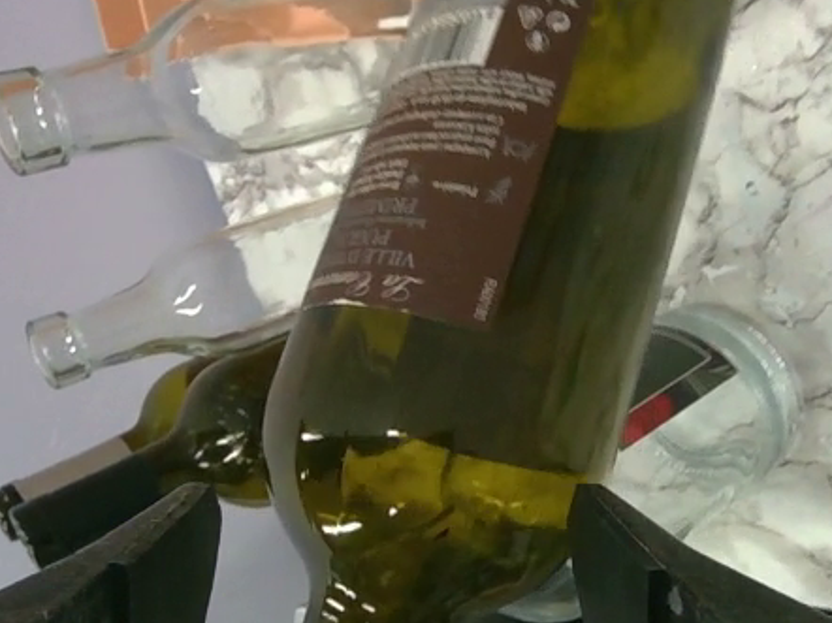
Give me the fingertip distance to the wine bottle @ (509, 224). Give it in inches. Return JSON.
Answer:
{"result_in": 2.1}
